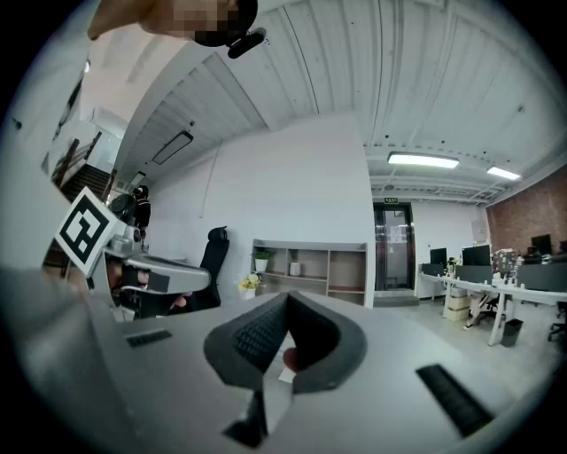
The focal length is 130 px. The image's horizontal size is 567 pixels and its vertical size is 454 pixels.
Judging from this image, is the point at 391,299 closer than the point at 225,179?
No

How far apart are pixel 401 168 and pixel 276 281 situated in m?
2.891

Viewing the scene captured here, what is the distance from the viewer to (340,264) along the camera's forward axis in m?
0.949

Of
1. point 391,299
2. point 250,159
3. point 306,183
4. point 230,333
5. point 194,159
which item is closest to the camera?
point 230,333

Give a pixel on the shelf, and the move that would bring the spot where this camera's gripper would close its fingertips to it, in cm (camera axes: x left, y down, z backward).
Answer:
(310,265), offset (-19.0, 25.8, -92.2)

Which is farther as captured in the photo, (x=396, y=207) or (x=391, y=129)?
(x=396, y=207)

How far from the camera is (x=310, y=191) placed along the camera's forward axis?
1.145 metres

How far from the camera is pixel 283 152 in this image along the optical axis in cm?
134.8

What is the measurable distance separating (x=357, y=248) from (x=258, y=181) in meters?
1.144

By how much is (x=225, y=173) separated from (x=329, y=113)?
4.923ft

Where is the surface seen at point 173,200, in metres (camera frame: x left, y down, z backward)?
(2.140, -0.478, -2.045)

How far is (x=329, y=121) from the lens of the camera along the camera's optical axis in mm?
1255

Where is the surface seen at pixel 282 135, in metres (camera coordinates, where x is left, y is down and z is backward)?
(0.063, -1.094, -1.428)

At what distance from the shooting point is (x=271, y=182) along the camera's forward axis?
1.307 meters

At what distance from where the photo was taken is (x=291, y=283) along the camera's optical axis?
1.042 metres

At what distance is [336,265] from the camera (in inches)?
37.75

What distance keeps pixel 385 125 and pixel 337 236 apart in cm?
176.5

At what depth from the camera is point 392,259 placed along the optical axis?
293.3cm
